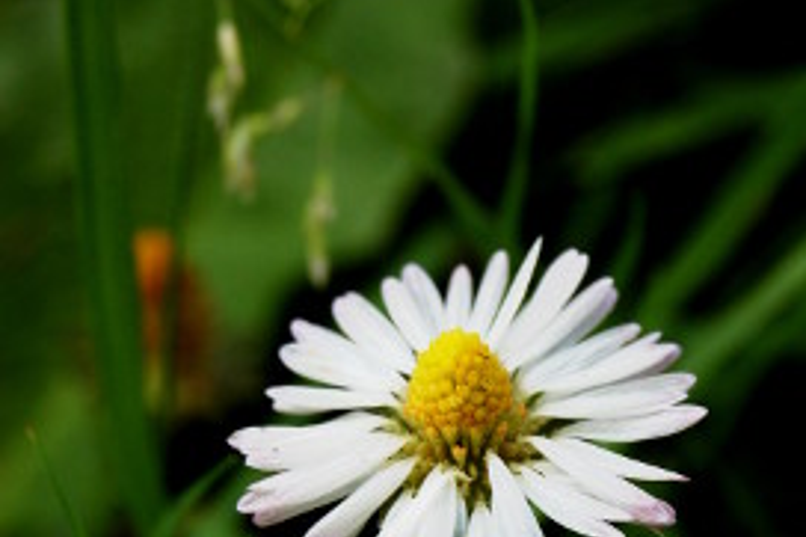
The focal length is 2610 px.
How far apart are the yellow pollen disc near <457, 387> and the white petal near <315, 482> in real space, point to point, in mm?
8 millimetres
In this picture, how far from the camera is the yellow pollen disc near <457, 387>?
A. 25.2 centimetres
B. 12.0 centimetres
B
